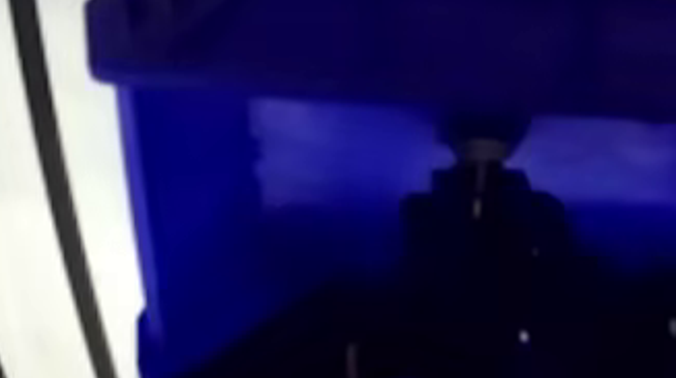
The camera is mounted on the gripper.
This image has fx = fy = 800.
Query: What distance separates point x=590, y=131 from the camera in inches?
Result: 7.6in
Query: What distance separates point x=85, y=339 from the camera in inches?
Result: 10.2in
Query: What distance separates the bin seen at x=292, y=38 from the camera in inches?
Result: 5.6in
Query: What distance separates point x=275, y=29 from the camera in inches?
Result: 5.7in
